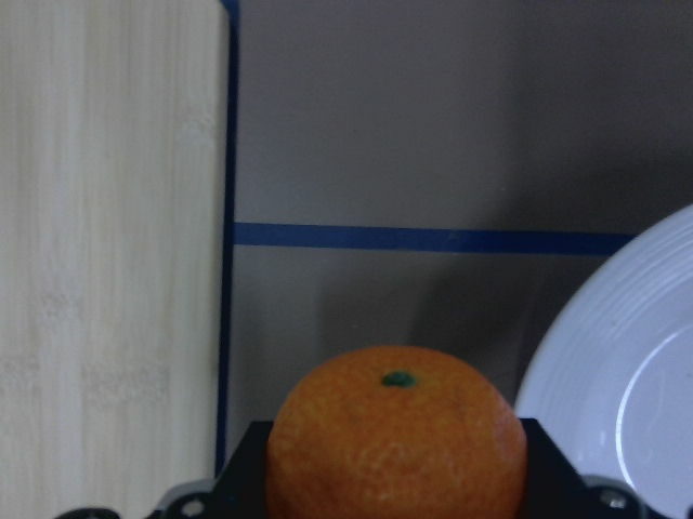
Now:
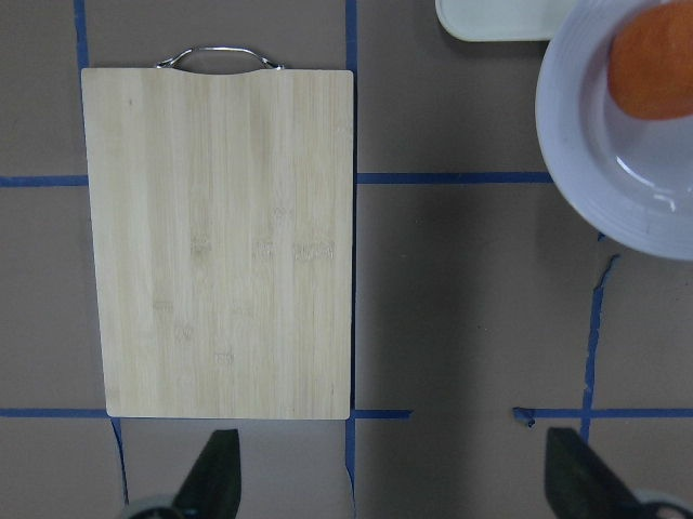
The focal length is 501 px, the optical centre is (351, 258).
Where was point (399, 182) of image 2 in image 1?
[267, 236]
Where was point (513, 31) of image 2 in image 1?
out of view
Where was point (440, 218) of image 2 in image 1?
[352, 320]
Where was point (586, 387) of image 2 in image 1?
out of view
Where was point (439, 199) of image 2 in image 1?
[351, 279]
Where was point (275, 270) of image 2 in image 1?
out of view
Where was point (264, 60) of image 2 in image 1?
out of view
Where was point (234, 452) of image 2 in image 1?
on the gripper
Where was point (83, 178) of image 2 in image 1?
out of view
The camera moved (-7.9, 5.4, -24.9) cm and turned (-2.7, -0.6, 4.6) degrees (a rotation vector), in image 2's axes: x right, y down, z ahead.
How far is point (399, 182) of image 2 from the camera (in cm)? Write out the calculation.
Match in image 1: (267, 236)
Lens distortion: small
Corrected for the turn = (267, 236) rotated by (2.7, 0.6, -4.6) degrees = (270, 219)
Shift in x = 270 − 399 = -129 px
Pixels from centre = 270 − 351 = -81 px
Depth = (focal length × move right − pixels from centre × move ahead) ÷ shift = (501 × (-7.9) − (-81) × (-24.9)) ÷ (-129) = (-3957.9 − 2016.9) ÷ (-129) = -5974.8 ÷ (-129) = 46.3 cm
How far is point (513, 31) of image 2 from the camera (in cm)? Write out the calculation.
Match in image 1: out of view, so can't triangulate
Depth by eye ≈ 43.9 cm
